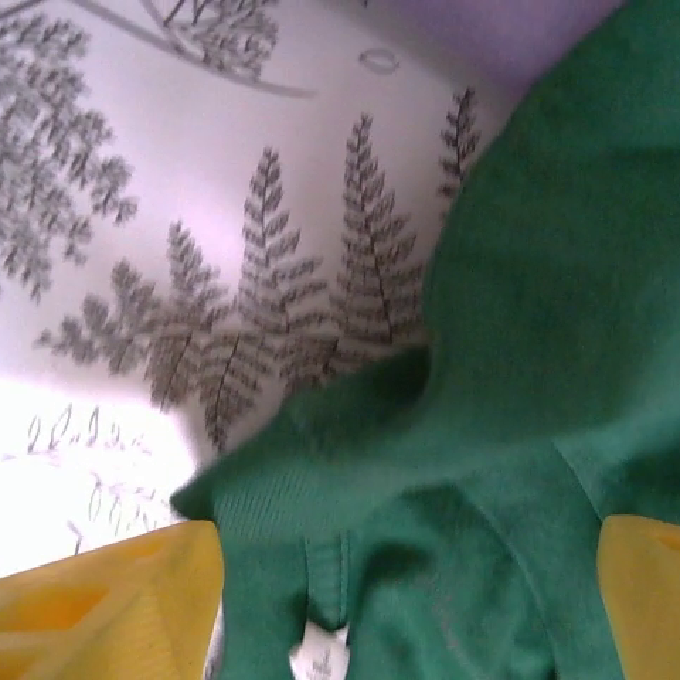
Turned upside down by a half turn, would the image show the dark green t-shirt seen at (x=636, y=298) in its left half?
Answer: yes
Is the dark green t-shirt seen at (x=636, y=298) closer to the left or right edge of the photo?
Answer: right
